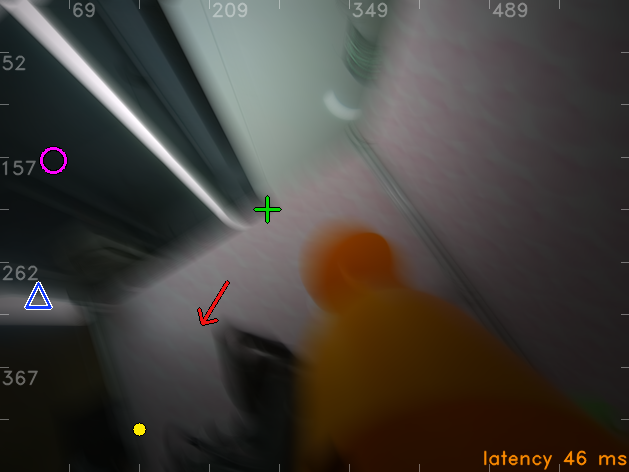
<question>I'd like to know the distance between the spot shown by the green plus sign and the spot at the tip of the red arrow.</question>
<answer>16.2 inches</answer>
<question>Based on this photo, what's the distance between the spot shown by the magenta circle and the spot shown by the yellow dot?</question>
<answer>100.4 inches</answer>
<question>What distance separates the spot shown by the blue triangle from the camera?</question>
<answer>23.9 inches</answer>
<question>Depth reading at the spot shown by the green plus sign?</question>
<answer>36.5 inches</answer>
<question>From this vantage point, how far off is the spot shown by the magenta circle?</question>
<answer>84.8 inches</answer>
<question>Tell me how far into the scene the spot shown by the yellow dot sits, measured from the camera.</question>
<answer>28.5 inches</answer>
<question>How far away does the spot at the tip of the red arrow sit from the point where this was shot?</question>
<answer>32.5 inches</answer>
